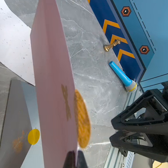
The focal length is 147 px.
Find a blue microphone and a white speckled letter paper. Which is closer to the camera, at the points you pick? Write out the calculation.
Blue microphone: at (121, 76), depth ~ 64.3 cm
White speckled letter paper: at (0, 38), depth ~ 31.5 cm
Comparison: 31.5 < 64.3
Answer: white speckled letter paper
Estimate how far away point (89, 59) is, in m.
0.54
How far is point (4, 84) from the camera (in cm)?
29.2
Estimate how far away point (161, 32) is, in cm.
65.6
